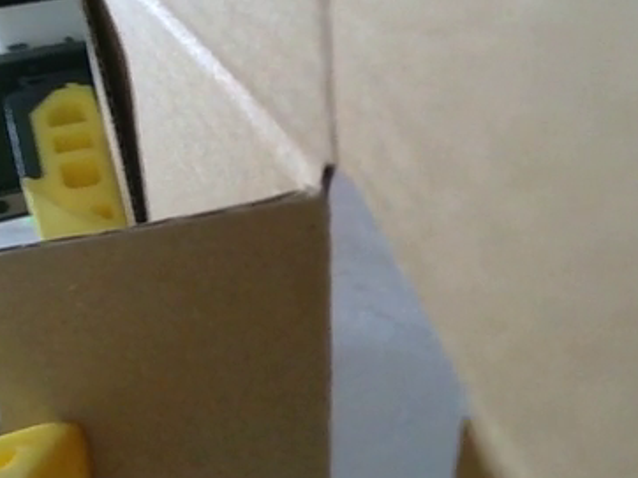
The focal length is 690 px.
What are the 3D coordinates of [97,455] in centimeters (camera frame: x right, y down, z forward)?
(-2.9, 2.9, 9.1)

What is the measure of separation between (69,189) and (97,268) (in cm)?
11.2

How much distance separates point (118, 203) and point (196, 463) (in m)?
0.105

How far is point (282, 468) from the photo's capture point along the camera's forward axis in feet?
0.313

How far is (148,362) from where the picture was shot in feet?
0.284

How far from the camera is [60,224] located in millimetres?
180

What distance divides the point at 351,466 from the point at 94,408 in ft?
0.926

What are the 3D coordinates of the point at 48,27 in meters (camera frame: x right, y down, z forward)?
(-0.089, -0.070, 0.217)

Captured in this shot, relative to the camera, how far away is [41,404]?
0.087 metres

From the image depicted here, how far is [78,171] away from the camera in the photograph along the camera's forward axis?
189mm

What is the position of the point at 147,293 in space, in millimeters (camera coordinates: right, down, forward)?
(-21, 7, 83)

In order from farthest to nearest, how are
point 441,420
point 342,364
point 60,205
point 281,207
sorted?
point 342,364 > point 441,420 > point 60,205 > point 281,207

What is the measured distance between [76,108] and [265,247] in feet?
0.466

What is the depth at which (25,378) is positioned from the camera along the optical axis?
8.6 cm

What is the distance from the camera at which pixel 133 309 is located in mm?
83

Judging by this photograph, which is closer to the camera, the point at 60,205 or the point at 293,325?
the point at 293,325

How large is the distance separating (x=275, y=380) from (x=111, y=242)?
0.027 m

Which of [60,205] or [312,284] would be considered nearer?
[312,284]

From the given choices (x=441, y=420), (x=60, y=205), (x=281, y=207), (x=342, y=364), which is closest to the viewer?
(x=281, y=207)

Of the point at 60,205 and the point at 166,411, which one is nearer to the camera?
the point at 166,411

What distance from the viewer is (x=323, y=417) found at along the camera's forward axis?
0.091 metres

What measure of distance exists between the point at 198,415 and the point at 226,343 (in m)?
0.012

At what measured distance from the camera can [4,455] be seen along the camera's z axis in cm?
7.9
